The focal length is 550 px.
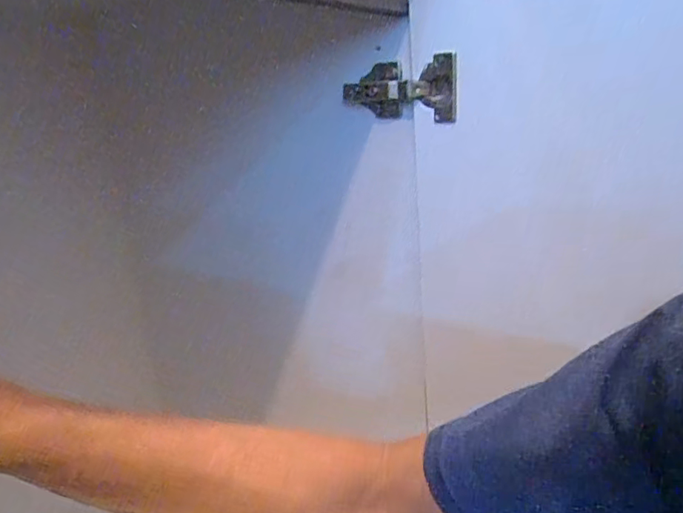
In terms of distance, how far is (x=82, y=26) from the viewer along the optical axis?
1.637 feet

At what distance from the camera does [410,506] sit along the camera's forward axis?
32.5cm

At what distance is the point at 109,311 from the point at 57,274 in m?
0.07

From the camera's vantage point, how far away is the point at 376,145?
0.58m

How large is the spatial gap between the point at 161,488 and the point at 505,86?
17.49 inches

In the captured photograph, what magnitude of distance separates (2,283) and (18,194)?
10.5 centimetres

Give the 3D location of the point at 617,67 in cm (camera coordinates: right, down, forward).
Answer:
(26.2, -17.9, 51.8)

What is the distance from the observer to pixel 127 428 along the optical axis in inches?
10.80

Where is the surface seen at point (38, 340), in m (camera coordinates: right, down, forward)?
(-0.356, 0.099, 0.643)

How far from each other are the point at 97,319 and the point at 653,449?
603 millimetres

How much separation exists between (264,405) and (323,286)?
17.5 cm

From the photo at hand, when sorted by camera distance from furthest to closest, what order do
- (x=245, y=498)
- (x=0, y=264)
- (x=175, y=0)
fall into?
(x=0, y=264) → (x=175, y=0) → (x=245, y=498)

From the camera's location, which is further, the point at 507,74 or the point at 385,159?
the point at 385,159

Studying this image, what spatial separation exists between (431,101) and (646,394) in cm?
35.1

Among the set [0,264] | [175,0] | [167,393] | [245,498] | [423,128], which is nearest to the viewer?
[245,498]

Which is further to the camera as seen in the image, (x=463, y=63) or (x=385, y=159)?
(x=385, y=159)

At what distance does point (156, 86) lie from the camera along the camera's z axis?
1.841 feet

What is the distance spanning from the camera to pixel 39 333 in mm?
642

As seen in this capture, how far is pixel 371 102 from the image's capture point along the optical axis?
0.54 m

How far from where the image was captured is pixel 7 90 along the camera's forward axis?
1.753 feet

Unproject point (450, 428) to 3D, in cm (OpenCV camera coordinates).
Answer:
(6.3, 10.0, 31.7)

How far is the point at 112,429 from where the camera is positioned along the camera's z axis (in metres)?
0.27

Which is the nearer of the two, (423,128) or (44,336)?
(423,128)
